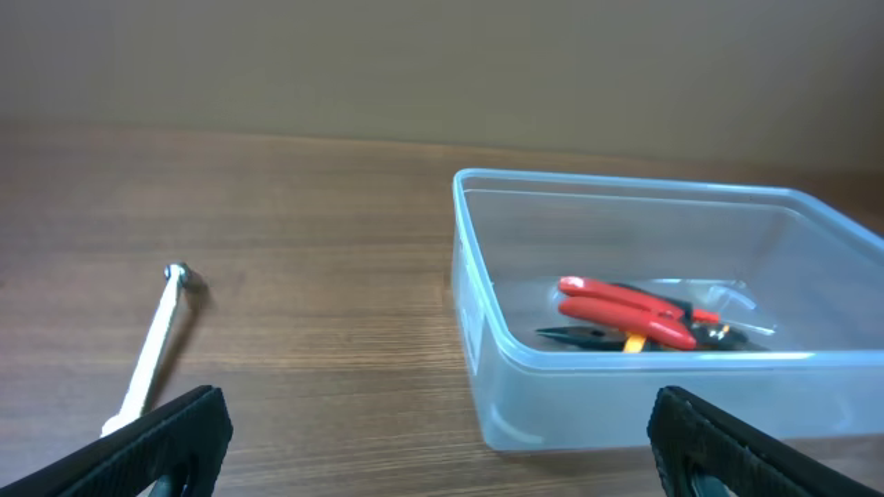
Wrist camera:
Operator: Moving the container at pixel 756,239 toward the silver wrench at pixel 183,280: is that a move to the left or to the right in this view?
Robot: left
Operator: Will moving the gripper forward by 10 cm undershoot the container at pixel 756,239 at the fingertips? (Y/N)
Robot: Y
